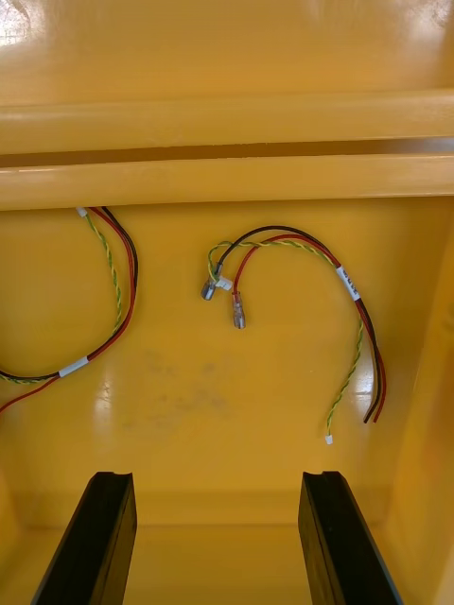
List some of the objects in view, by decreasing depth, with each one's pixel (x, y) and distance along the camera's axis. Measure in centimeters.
red black wire harness: [291, 233], 20.6 cm
red black wire harness: [104, 214], 20.2 cm
yellow plastic bin: [200, 124], 12.7 cm

